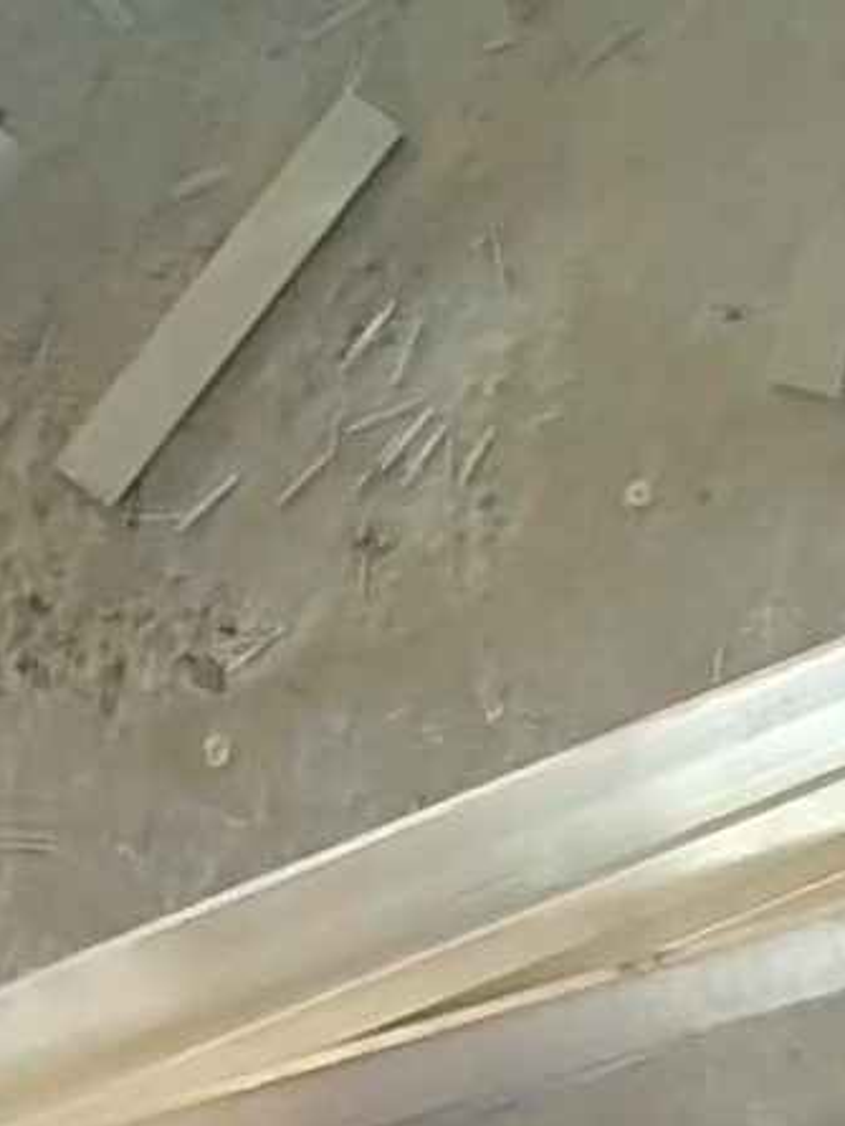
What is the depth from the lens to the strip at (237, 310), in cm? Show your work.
Edges: (375, 107), (79, 490)
Real span across the line of sight: about 33.5 cm
Apparent span = sqrt((375 - 79)^2 + (490 - 107)^2) = 484 px
Focal length: about 1540 px
Distance = focal length * real span / apparent span = 1540 * 33.5 / 484 = 106.6 cm
